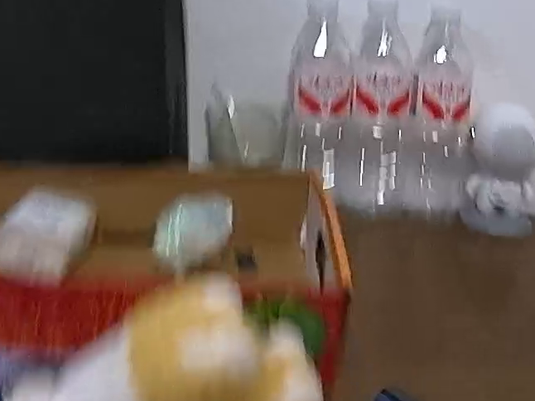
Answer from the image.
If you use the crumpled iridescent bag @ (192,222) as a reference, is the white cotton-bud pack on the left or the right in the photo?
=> left
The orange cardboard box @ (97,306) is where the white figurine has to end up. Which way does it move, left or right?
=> left
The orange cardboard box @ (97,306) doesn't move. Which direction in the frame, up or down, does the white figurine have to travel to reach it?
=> down
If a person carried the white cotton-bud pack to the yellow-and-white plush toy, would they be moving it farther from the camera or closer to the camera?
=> closer
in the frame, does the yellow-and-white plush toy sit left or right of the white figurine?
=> left
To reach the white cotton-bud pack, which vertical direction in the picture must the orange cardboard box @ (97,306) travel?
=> up
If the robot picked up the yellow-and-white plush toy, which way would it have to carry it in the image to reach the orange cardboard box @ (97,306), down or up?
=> up
